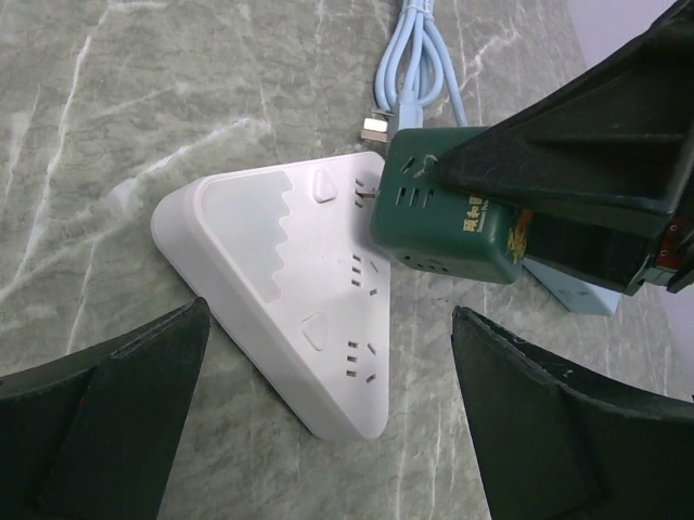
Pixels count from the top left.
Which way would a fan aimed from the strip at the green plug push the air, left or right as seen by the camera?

right

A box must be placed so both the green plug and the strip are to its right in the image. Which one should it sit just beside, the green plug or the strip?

the strip

